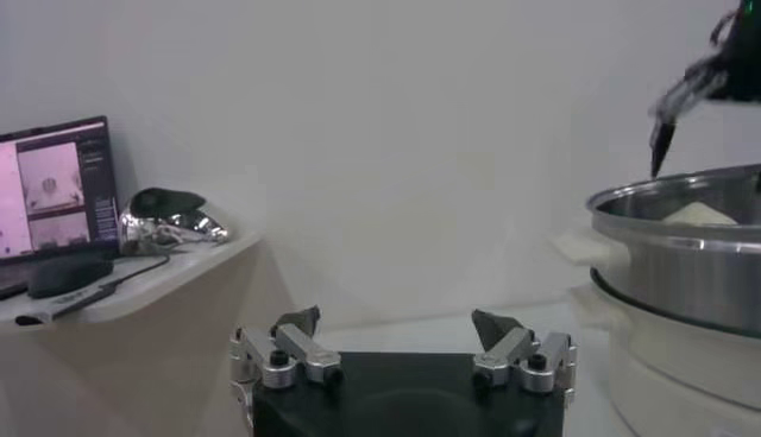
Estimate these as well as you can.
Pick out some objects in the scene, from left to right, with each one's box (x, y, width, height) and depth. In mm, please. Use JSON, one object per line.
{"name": "laptop", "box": [0, 116, 119, 183], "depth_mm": 745}
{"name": "black computer mouse", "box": [27, 255, 86, 44], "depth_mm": 495}
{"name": "silver foil object", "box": [119, 203, 112, 52], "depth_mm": 673}
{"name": "silver steamer pot", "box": [587, 165, 174, 172], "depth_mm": 274}
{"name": "white food piece", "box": [662, 202, 76, 24], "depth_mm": 396}

